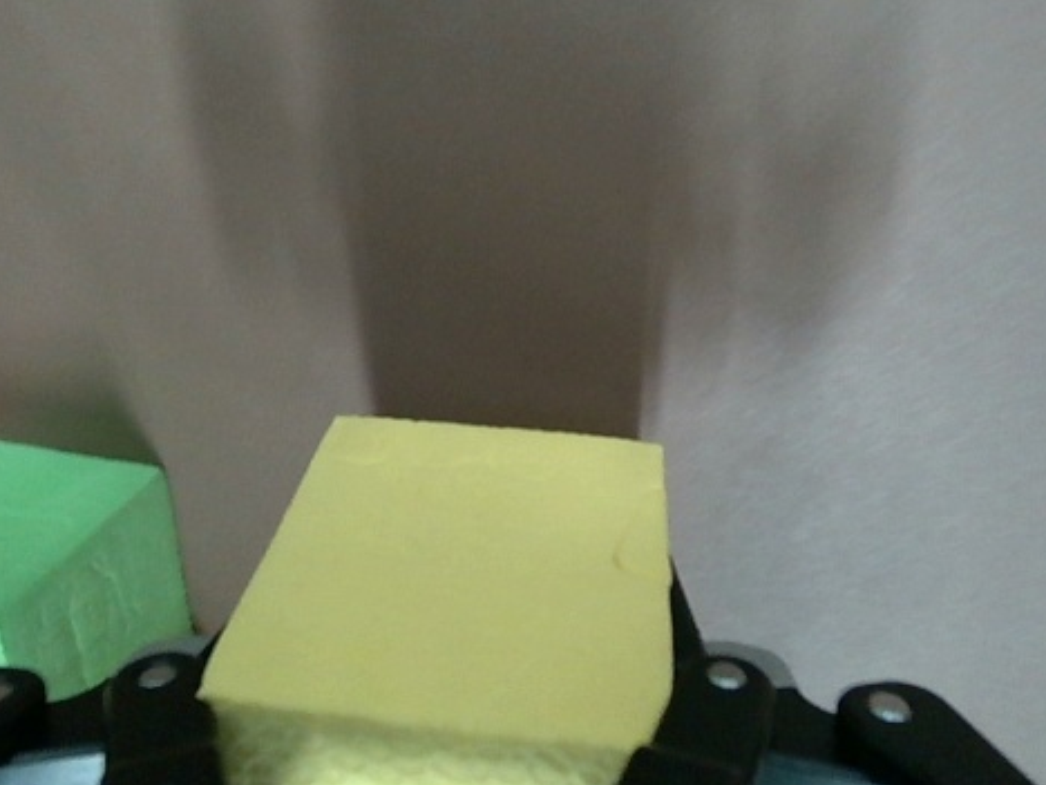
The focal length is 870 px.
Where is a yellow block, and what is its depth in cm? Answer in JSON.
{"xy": [463, 580], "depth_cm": 12.2}
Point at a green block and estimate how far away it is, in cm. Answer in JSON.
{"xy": [25, 557], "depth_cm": 19.6}
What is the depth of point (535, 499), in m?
0.139
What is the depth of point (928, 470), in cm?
18.2
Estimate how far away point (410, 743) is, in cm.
10.1
